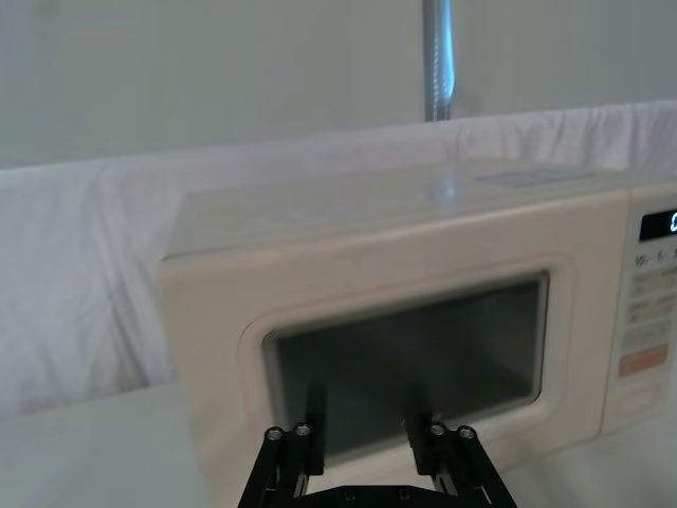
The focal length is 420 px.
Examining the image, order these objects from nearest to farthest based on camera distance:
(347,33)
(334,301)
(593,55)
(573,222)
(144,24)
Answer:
(334,301) < (573,222) < (144,24) < (347,33) < (593,55)

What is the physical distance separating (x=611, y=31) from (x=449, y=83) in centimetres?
42.8

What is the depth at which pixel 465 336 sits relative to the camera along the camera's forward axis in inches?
12.60

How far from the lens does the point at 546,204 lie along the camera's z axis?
30.5 cm

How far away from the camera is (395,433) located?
32.8 centimetres

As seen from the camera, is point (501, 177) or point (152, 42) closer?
point (501, 177)

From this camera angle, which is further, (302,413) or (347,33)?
(347,33)

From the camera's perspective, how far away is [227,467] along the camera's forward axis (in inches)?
10.94

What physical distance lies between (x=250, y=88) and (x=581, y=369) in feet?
2.356

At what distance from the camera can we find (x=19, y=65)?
2.207 ft

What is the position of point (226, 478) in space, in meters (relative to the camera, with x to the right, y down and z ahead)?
(-0.077, 0.151, 0.280)

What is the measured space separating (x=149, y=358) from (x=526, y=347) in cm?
52.8

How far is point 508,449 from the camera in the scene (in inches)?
14.36

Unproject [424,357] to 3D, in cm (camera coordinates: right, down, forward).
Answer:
(6.2, 7.7, 31.4)

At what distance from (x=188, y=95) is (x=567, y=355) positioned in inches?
29.17

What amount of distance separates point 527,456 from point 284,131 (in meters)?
0.692

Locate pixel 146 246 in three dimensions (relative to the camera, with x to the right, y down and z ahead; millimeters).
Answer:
(-272, -12, 583)

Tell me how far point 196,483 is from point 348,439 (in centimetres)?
19.4

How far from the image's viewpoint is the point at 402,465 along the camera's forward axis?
33.1 cm

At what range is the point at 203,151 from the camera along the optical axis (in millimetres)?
583

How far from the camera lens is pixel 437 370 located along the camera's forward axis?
0.322 meters

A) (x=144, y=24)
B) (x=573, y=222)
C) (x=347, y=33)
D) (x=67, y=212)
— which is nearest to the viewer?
(x=573, y=222)

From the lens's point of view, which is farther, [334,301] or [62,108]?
[62,108]
